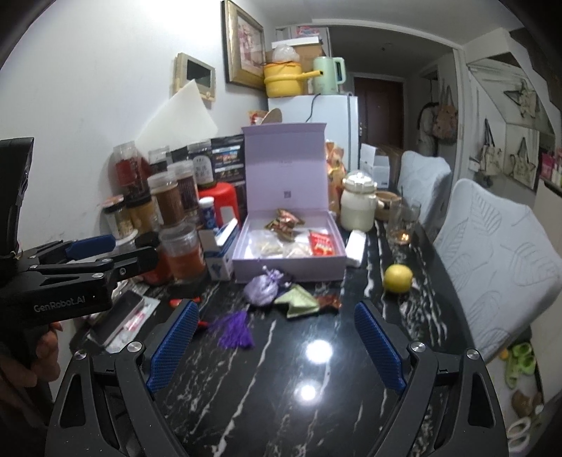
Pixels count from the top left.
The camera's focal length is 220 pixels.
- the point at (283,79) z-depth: 93.4 centimeters
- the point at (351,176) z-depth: 52.9 centimeters
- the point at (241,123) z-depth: 98.0 centimeters
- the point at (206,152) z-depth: 44.8 centimeters
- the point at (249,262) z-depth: 40.3 centimeters
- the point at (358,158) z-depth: 109.3 centimeters
